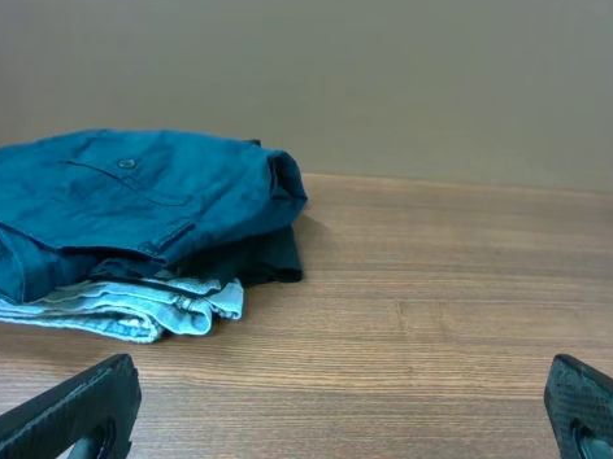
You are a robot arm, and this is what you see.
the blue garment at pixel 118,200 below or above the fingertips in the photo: above
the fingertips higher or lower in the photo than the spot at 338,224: lower
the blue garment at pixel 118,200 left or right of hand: left
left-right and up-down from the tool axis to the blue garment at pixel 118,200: left 0.175 meters, down 0.051 meters
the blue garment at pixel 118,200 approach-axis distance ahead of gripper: 0.227 meters
